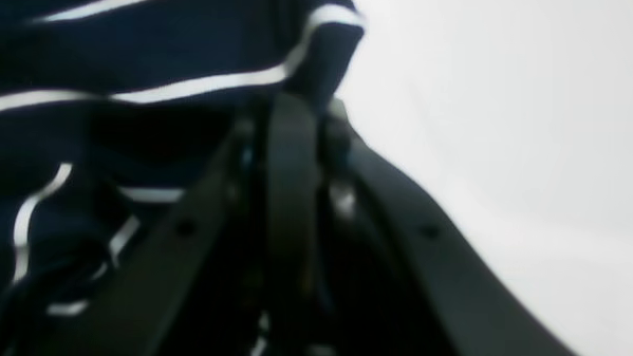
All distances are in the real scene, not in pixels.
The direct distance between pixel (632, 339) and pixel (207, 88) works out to 18 cm.
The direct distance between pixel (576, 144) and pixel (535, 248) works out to 4 cm.
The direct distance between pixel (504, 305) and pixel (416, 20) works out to 13 cm.
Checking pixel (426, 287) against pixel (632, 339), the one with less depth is pixel (426, 287).
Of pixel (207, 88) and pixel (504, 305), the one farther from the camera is pixel (207, 88).
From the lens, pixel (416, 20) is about 19 cm away.
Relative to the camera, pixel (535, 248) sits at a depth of 21 cm.
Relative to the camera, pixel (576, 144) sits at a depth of 20 cm.
